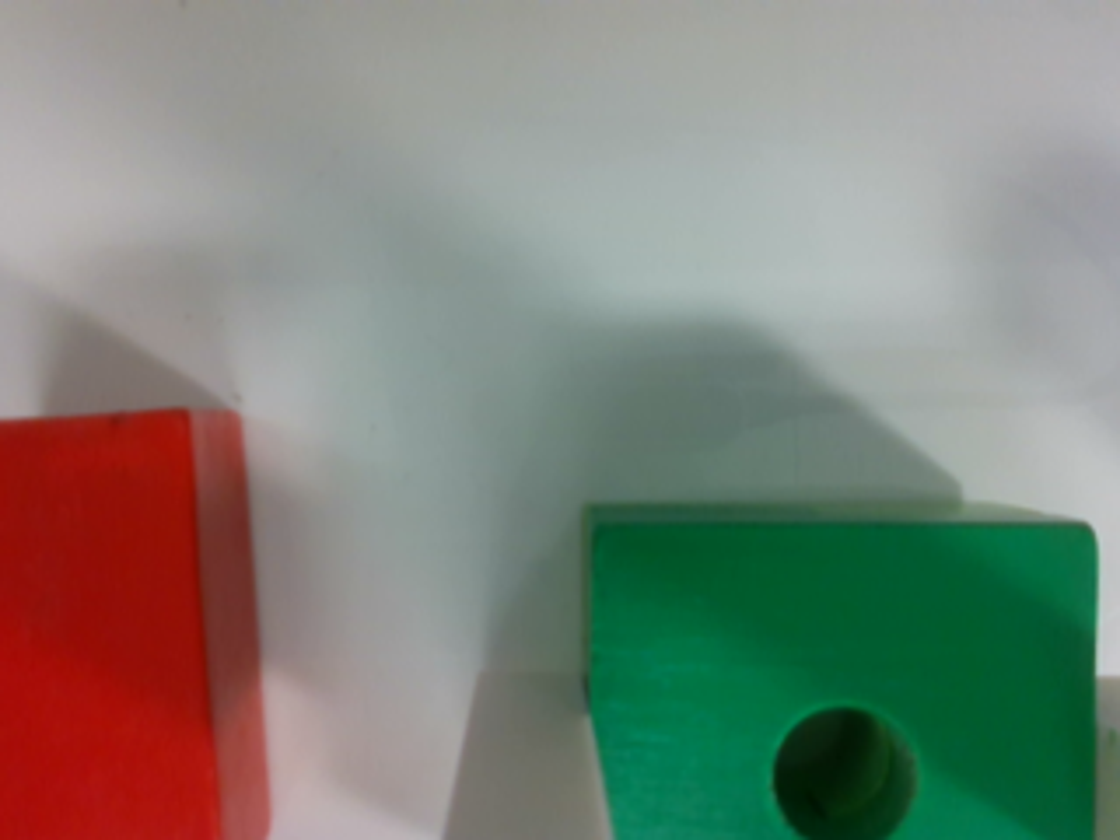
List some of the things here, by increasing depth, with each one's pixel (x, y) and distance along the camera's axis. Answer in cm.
green block with hole: [831, 673]; 12.6 cm
red block: [131, 652]; 12.8 cm

